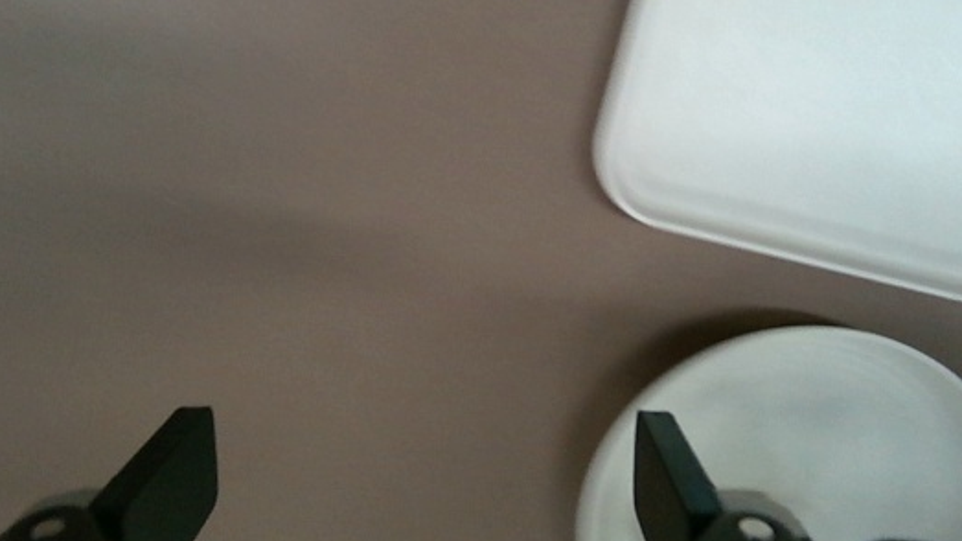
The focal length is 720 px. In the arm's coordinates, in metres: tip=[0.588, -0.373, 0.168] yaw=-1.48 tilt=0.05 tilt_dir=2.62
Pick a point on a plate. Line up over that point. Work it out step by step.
Plate: at (848, 451)
Spot straight below the gripper: (456, 273)
Offset right in the picture ~ 0.180 m
Offset up in the picture ~ -0.086 m
Picture right, in the arm's axes = (cos(yaw), sin(yaw)) = (cos(-1.48), sin(-1.48)) = (0.091, -0.996)
Picture up, in the arm's axes = (-sin(yaw), cos(yaw)) = (0.996, 0.091)
Move = offset right * picture right + offset up * picture up = 0.180 * (0.091, -0.996) + (-0.086) * (0.996, 0.091) = (-0.069, -0.187) m
New position = tip + move = (0.588, -0.373) + (-0.069, -0.187) = (0.519, -0.560) m
Length of the move = sqrt((-0.069)**2 + (-0.187)**2) = 0.199 m
Lined up already (within 0.02 m)? 0.199 >= 0.02, so no
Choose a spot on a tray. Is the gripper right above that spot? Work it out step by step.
Tray: at (848, 85)
Spot straight below the gripper: (456, 273)
Offset right in the picture ~ 0.169 m
Offset up in the picture ~ 0.082 m
Picture right, in the arm's axes = (cos(yaw), sin(yaw)) = (cos(-1.48), sin(-1.48)) = (0.091, -0.996)
Picture up, in the arm's axes = (-sin(yaw), cos(yaw)) = (0.996, 0.091)
Move = offset right * picture right + offset up * picture up = 0.169 * (0.091, -0.996) + 0.082 * (0.996, 0.091) = (0.097, -0.161) m
New position = tip + move = (0.588, -0.373) + (0.097, -0.161) = (0.685, -0.534) m
Length of the move = sqrt(0.097**2 + (-0.161)**2) = 0.188 m
Lined up (within 0.02 m)? 0.188 >= 0.02, so no
